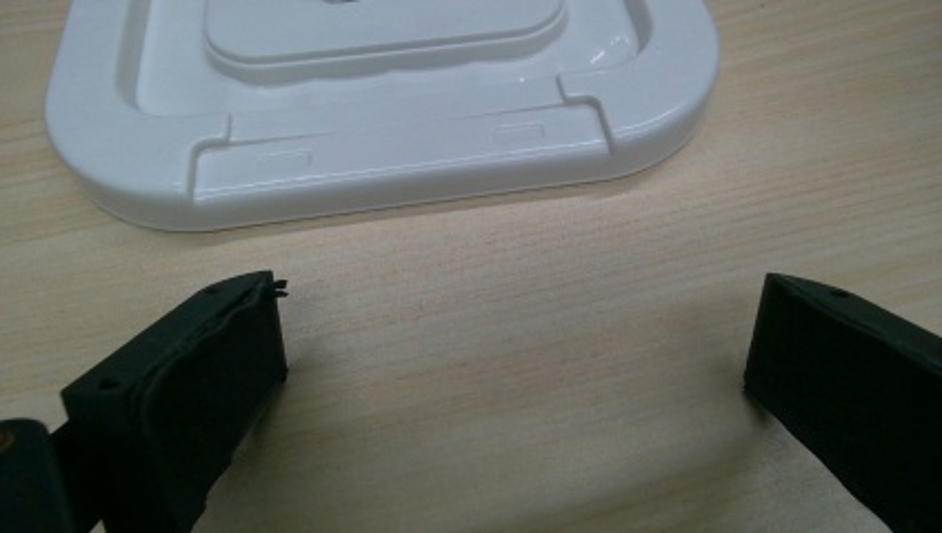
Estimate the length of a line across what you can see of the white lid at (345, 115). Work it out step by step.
True size ≈ 15.9 cm
Opposite edges: (47, 115), (698, 115)
Size in pixels = 698 − 47 = 651 px
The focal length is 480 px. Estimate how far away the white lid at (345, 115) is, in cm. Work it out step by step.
Distance from the camera = focal length × true size / size in pixels = 480 × 15.9 / 651 = 11.7 cm
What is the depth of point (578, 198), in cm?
11.8
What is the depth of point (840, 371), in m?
0.07
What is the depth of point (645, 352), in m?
0.10
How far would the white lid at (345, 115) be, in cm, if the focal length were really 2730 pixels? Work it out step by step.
Distance from the camera = focal length × true size / size in pixels = 2730 × 15.9 / 651 = 66.7 cm
